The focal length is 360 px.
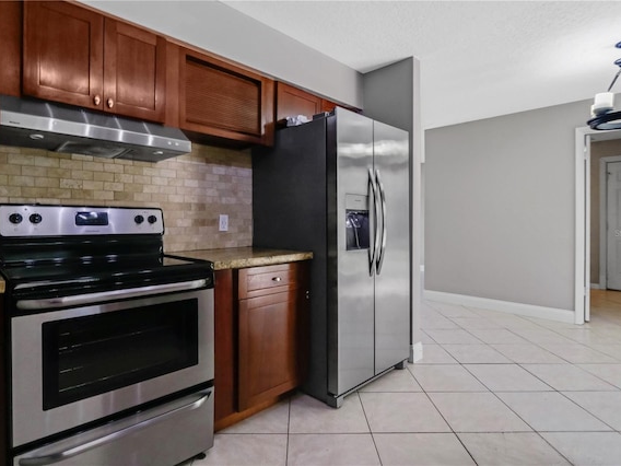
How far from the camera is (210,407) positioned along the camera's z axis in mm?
1796

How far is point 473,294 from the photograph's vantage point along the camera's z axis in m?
4.87

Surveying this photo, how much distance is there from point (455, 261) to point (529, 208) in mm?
1135

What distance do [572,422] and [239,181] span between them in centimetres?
258

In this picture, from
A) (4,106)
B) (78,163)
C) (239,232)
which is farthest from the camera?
(239,232)

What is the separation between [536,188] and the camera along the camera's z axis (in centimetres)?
437

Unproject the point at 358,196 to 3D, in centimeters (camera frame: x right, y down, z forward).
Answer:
(31, -24, 235)

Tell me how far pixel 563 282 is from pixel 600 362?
1397mm

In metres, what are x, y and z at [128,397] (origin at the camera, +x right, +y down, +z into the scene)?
(-0.77, 0.70, 1.51)

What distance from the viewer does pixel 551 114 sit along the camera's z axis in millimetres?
4252

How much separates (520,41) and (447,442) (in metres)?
2.83

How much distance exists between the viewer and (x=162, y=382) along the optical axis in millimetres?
1623

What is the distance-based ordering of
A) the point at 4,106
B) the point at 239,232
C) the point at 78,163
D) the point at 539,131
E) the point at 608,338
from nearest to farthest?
the point at 4,106 < the point at 78,163 < the point at 239,232 < the point at 608,338 < the point at 539,131

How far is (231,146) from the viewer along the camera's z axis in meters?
2.56

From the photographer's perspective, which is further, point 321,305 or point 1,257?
point 321,305

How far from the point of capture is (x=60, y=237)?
5.91 ft

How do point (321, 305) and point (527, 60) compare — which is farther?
point (527, 60)

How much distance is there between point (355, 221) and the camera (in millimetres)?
2426

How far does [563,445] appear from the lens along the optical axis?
73.7 inches

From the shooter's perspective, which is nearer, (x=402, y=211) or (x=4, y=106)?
(x=4, y=106)

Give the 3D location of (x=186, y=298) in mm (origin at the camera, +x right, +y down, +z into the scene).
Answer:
(-588, 308, 1696)

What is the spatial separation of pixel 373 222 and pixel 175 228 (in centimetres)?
131

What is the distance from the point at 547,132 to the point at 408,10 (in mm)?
2935
